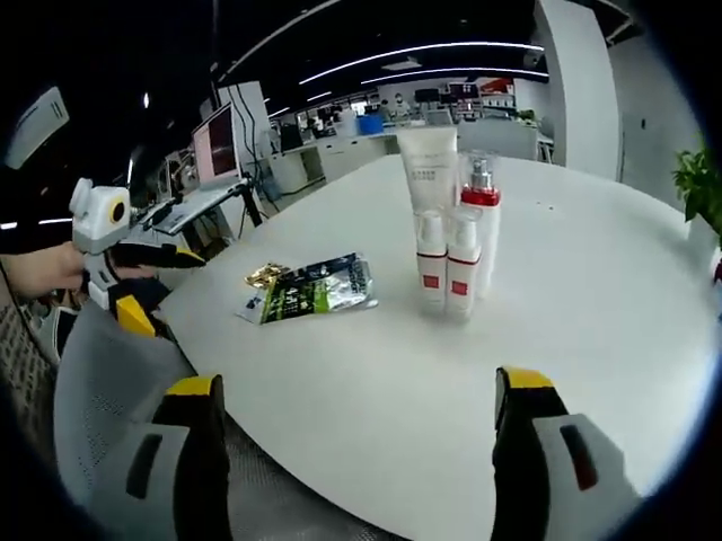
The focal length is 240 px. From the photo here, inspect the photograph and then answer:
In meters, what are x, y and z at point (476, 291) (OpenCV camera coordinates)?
(0.132, 0.025, 0.245)

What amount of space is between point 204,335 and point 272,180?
12.139 feet

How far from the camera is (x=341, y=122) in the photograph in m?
2.597

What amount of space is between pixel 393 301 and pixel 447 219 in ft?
0.428

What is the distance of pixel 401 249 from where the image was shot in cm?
37.1

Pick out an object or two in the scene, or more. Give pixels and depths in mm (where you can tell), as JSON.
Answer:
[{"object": "tall white tube", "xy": [429, 167], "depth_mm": 208}, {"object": "grey chair", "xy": [96, 389]}, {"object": "red collar", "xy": [481, 197], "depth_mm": 187}, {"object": "monitor", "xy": [220, 147], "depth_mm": 541}]

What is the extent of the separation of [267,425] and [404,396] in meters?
0.132

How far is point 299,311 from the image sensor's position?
0.977ft

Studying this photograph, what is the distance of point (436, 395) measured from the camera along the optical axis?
17.8cm

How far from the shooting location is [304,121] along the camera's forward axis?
453.4 centimetres

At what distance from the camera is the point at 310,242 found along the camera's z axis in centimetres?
45.7

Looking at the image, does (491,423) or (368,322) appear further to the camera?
(368,322)

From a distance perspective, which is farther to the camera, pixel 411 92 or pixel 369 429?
pixel 411 92

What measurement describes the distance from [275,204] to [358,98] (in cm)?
334.7

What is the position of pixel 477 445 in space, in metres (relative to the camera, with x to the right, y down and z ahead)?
(0.092, 0.137, 0.129)

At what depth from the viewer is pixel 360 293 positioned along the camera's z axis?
11.92 inches

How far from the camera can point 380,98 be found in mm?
4318

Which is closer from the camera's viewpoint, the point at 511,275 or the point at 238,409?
the point at 238,409
